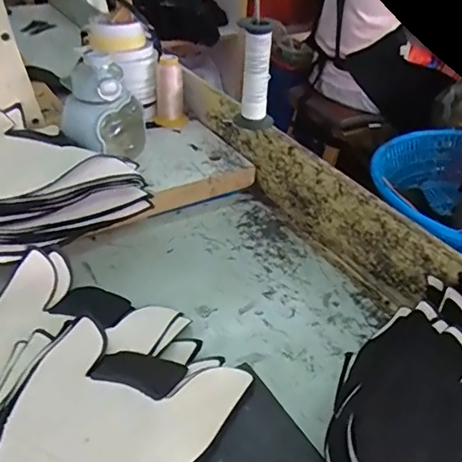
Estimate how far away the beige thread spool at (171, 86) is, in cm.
85.4
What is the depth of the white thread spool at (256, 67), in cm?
69.9
